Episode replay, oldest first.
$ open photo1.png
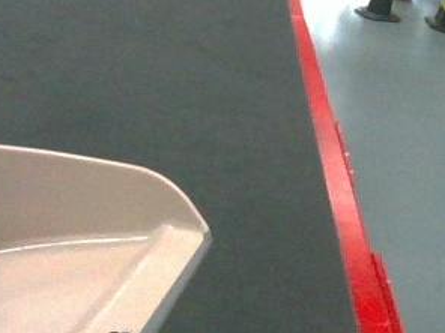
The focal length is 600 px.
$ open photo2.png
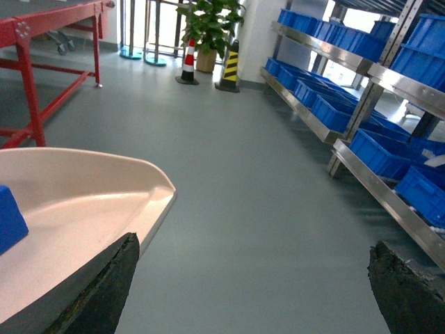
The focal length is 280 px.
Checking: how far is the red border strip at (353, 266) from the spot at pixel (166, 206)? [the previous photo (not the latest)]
It's about 28.1 centimetres.
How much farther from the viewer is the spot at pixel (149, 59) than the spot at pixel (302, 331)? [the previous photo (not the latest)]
That's about 43.8 centimetres.
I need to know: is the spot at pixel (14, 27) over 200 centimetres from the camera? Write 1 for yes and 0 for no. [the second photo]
0
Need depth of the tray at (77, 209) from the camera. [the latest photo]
25.8 centimetres, roughly.
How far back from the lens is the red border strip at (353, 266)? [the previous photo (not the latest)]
Around 52.1 centimetres.
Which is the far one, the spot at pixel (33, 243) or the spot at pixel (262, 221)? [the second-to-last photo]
The spot at pixel (262, 221).
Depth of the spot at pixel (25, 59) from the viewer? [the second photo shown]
It's about 145.6 centimetres away.
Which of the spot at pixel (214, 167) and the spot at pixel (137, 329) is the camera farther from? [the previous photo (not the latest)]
The spot at pixel (214, 167) is further.
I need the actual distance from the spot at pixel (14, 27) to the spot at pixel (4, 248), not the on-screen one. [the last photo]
~159.6 centimetres
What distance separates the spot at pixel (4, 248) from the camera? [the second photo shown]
Depth: 21.6 centimetres.
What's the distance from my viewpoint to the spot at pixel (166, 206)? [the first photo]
It's 28.9 centimetres away.
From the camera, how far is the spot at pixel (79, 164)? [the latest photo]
Its depth is about 27.2 centimetres.
